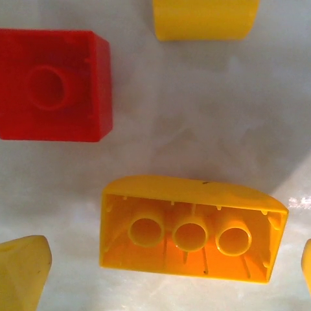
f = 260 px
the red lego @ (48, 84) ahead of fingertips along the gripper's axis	1.0cm
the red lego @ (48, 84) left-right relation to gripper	left
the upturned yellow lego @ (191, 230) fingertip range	0.9cm
